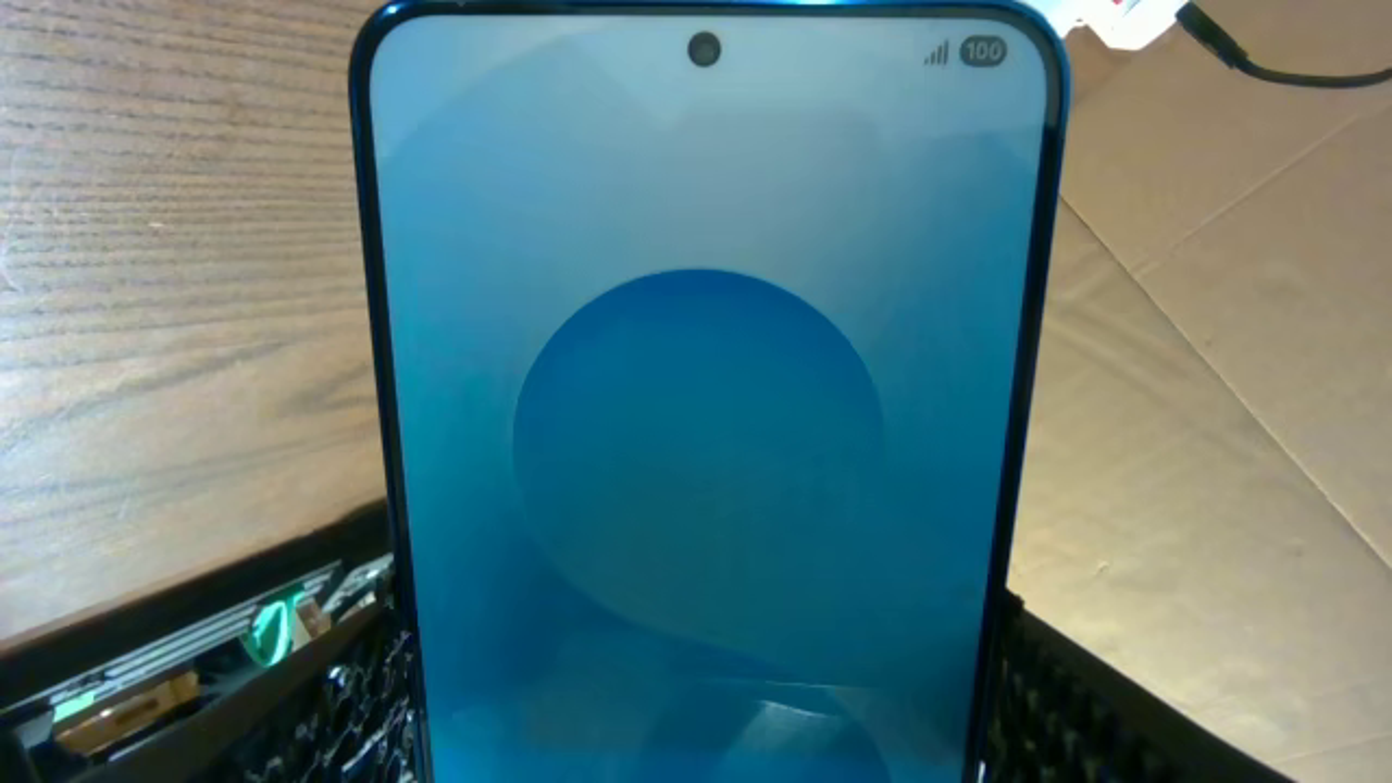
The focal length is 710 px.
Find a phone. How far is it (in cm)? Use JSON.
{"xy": [707, 199], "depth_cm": 7.5}
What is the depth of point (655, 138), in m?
0.07
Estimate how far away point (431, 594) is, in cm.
8.6
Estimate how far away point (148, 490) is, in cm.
25.2
